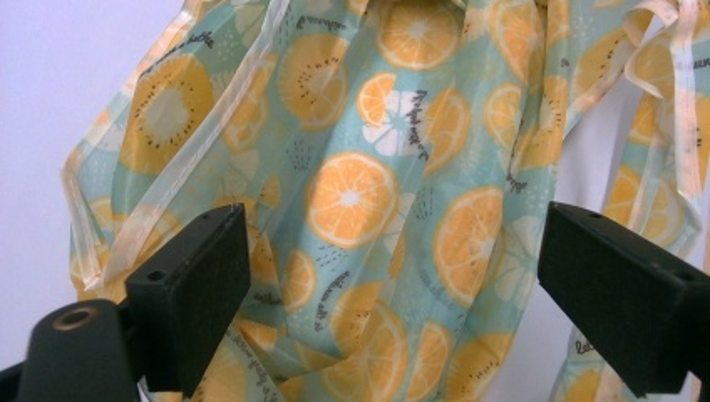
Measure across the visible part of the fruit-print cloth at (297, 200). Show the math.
Actual span ≈ 22.5 cm
Endpoints: (71, 200), (548, 200)
Span in the image = 548 - 71 = 477 px
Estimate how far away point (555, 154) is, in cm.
16.0
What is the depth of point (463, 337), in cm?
16.3
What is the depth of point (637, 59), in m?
0.16
